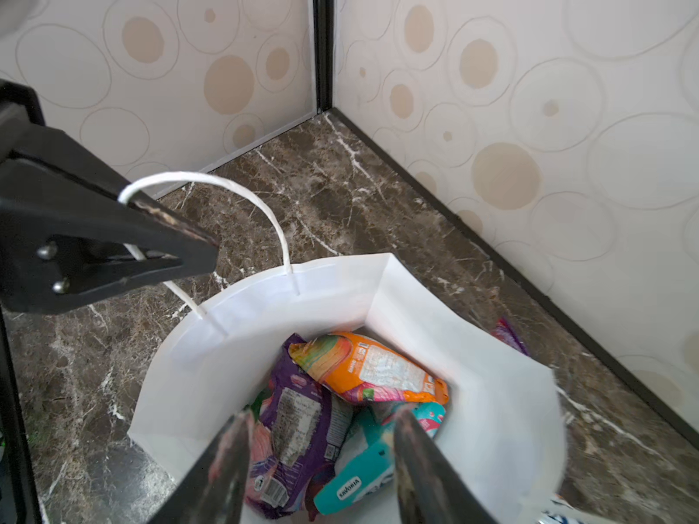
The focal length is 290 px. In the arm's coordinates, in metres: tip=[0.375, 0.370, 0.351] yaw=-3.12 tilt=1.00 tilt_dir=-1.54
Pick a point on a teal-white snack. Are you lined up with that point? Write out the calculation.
Teal-white snack: at (366, 459)
Going straight down, the gripper lands at: (323, 440)
Gap right in the picture ~ 0.038 m
Gap up in the picture ~ -0.014 m
Picture right, in the arm's axes = (cos(yaw), sin(yaw)) = (cos(-3.12), sin(-3.12)) = (-1.000, -0.022)
Picture up, in the arm's axes = (-sin(yaw), cos(yaw)) = (0.022, -1.000)
Move = gap right * picture right + gap up * picture up = 0.038 * (-1.000, -0.022) + (-0.014) * (0.022, -1.000) = (-0.038, 0.013) m
Goal = tip + move = (0.375, 0.370) + (-0.038, 0.013) = (0.337, 0.383) m
Length of the move = sqrt((-0.038)**2 + 0.013**2) = 0.040 m
Lined up (within 0.02 m)? 0.040 >= 0.02, so no
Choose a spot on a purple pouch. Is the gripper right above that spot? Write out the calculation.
Purple pouch: at (302, 415)
Going straight down, the gripper lands at: (323, 440)
Gap right in the picture ~ -0.022 m
Gap up in the picture ~ 0.020 m
Picture right, in the arm's axes = (cos(yaw), sin(yaw)) = (cos(-3.12), sin(-3.12)) = (-1.000, -0.022)
Picture up, in the arm's axes = (-sin(yaw), cos(yaw)) = (0.022, -1.000)
Move = gap right * picture right + gap up * picture up = -0.022 * (-1.000, -0.022) + 0.020 * (0.022, -1.000) = (0.022, -0.020) m
Goal = tip + move = (0.375, 0.370) + (0.022, -0.020) = (0.397, 0.350) m
Length of the move = sqrt(0.022**2 + (-0.020)**2) = 0.030 m
Lined up (within 0.02 m)? 0.030 >= 0.02, so no
